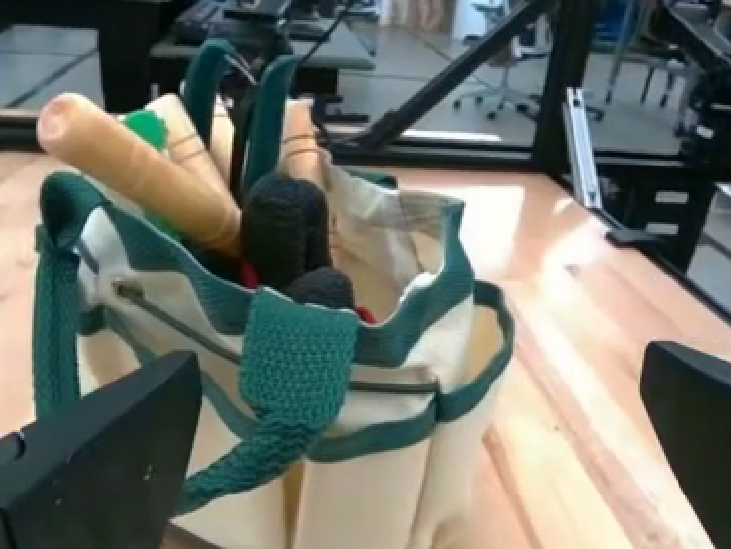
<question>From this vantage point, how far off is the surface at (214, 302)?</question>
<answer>16.1 cm</answer>
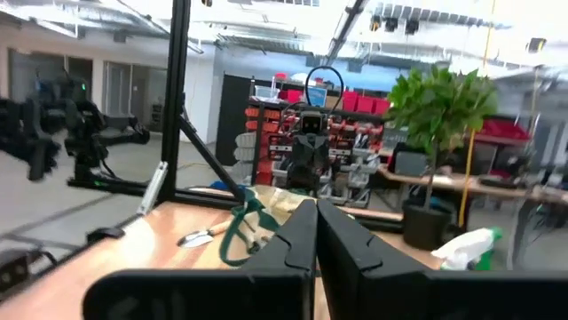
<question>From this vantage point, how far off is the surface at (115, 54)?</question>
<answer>490.9 cm</answer>
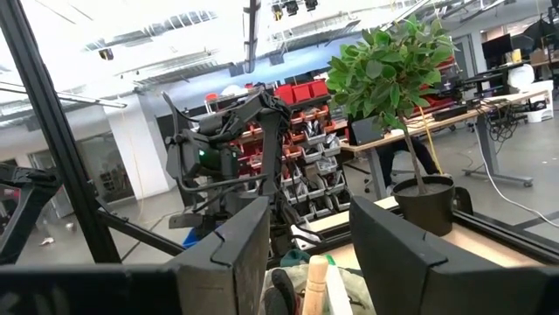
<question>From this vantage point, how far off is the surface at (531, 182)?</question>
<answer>243.1 cm</answer>
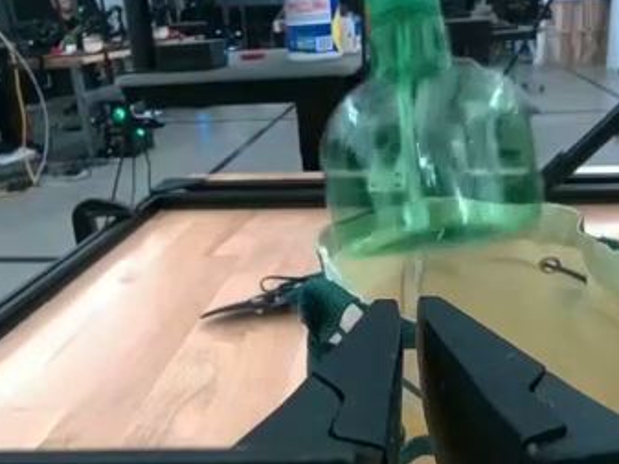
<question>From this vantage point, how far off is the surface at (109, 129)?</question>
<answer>474.8 cm</answer>
